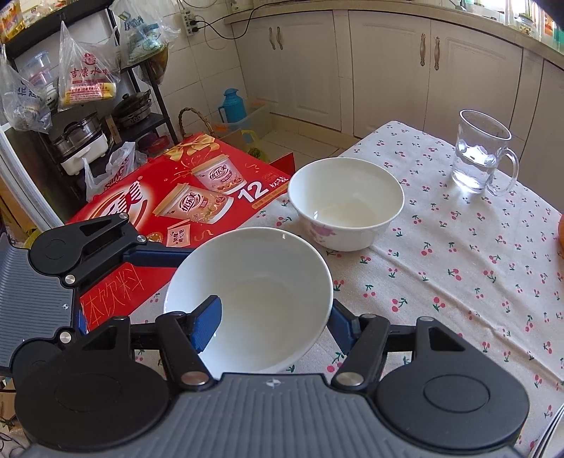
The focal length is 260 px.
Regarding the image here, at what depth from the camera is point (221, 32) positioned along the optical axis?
1.211m

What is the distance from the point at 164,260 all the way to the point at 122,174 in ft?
2.870

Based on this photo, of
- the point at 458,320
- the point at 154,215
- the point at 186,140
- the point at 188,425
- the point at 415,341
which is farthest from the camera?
the point at 186,140

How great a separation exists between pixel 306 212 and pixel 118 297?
25.5 centimetres

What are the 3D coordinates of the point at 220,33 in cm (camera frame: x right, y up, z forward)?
(-32.6, 128.1, 121.3)

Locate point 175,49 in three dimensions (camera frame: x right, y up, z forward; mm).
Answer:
(-559, 1099, 1126)

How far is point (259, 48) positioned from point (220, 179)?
134.0 centimetres

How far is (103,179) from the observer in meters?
0.885

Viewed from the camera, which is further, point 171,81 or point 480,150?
point 171,81

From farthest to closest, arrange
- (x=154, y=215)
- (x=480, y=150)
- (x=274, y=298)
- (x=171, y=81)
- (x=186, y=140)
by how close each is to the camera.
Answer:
(x=171, y=81), (x=186, y=140), (x=154, y=215), (x=480, y=150), (x=274, y=298)

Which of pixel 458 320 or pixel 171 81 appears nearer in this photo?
pixel 458 320

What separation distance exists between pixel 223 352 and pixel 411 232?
22.6 centimetres

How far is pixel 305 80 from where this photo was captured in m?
1.221

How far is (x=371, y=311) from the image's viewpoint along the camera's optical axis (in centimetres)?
21.0

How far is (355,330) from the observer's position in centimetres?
9.6

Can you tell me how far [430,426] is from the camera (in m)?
0.037

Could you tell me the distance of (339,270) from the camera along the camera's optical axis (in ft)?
0.794

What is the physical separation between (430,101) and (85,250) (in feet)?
3.837

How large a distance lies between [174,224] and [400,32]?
3.510 ft

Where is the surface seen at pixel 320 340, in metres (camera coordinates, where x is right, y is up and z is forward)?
(0.039, -0.081, 0.204)

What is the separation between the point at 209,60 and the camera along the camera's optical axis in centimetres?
130.5

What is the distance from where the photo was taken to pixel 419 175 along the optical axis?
0.315 m
